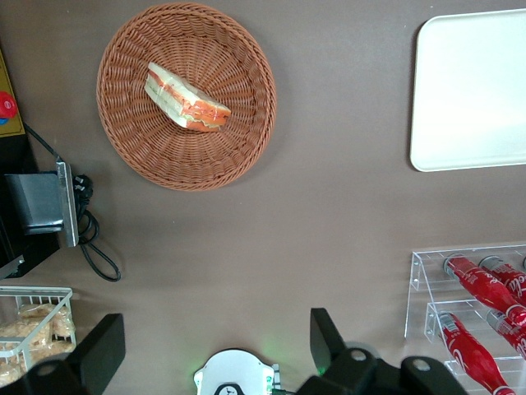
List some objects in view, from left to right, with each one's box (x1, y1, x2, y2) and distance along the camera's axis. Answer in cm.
1. packaged bread: [0, 318, 52, 350], 63.1 cm
2. packaged bread: [19, 304, 75, 337], 66.0 cm
3. packaged bread: [19, 341, 75, 373], 66.3 cm
4. brown wicker basket: [97, 3, 276, 191], 53.5 cm
5. wrapped sandwich: [145, 63, 231, 132], 46.1 cm
6. clear acrylic rack: [404, 244, 526, 395], 69.7 cm
7. white tray: [410, 9, 526, 171], 57.8 cm
8. red soda bottle: [439, 312, 515, 395], 49.8 cm
9. red soda bottle: [444, 255, 526, 326], 57.1 cm
10. red soda bottle: [479, 256, 526, 305], 60.2 cm

